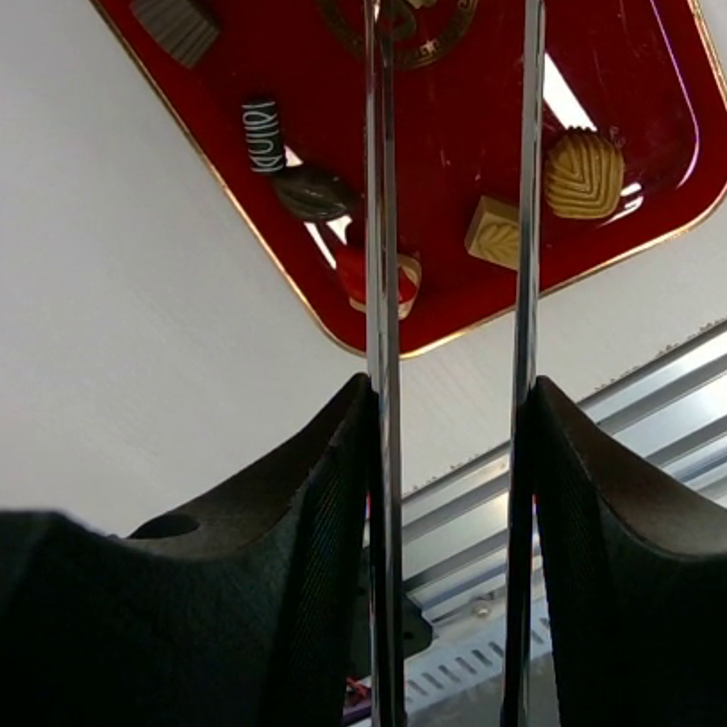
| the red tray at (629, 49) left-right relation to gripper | Right. |
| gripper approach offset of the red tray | 5.5 in. |
